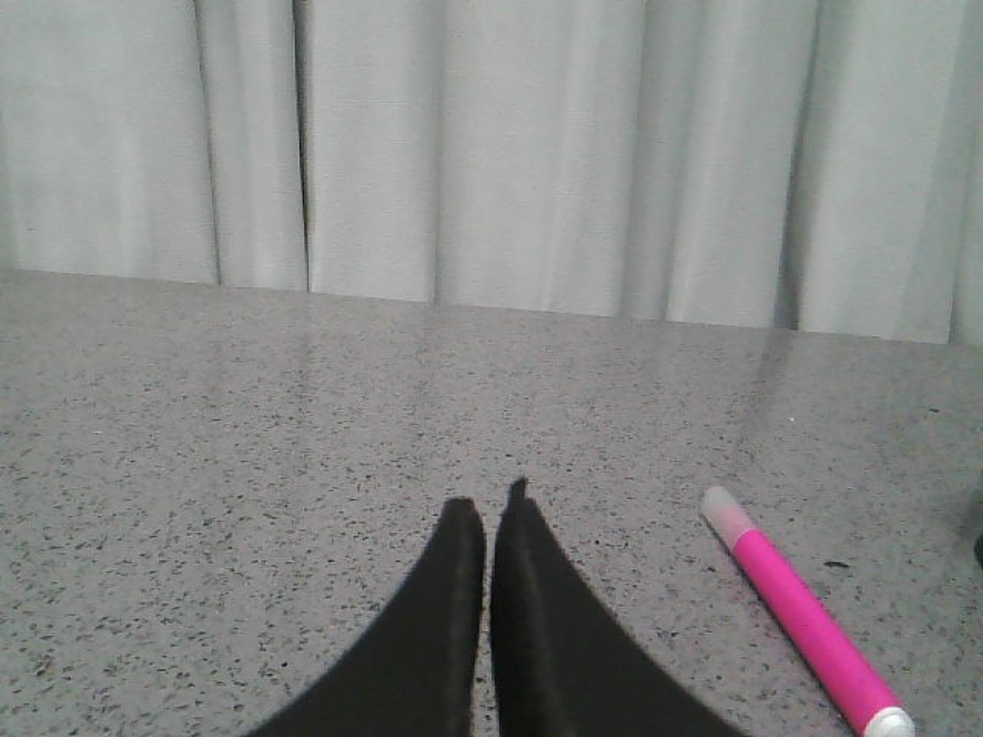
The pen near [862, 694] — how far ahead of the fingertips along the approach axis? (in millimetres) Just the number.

78

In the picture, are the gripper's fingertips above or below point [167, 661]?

above

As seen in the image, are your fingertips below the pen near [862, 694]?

no

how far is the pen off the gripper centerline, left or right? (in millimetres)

112 to the right

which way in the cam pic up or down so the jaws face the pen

down

